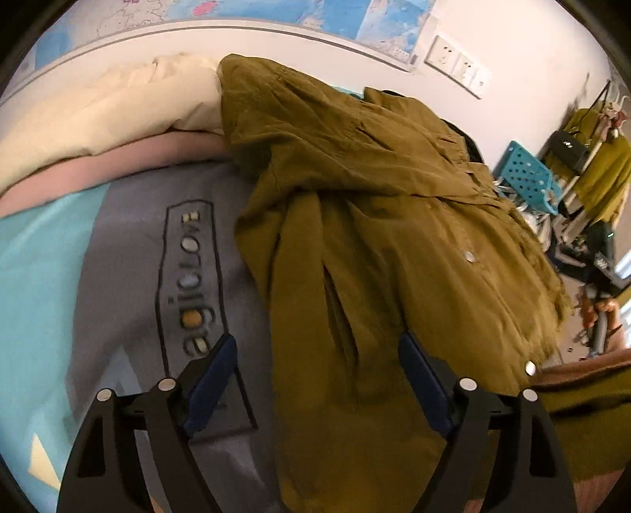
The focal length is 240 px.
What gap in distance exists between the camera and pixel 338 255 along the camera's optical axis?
160mm

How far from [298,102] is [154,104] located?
0.131m

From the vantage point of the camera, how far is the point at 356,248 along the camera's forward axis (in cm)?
16.5

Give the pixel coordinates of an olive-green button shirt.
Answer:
(374, 221)

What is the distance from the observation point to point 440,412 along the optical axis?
6.5 centimetres

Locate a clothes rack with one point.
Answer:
(591,158)

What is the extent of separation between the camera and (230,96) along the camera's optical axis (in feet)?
0.562

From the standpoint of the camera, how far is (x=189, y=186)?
0.183 metres

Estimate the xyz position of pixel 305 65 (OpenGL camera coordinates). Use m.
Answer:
(-0.020, 0.382, -0.328)

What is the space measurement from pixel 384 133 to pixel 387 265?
14.9cm

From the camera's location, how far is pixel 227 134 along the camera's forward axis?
0.188m

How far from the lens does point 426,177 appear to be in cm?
22.1

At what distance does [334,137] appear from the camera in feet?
0.607

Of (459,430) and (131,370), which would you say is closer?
(459,430)

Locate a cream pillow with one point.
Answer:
(106, 114)

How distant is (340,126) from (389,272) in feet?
0.459

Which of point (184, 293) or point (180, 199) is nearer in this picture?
point (184, 293)

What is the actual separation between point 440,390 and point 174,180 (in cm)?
24.1

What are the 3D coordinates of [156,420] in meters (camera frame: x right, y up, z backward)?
(-0.047, -0.044, -0.050)

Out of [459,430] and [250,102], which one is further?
[250,102]
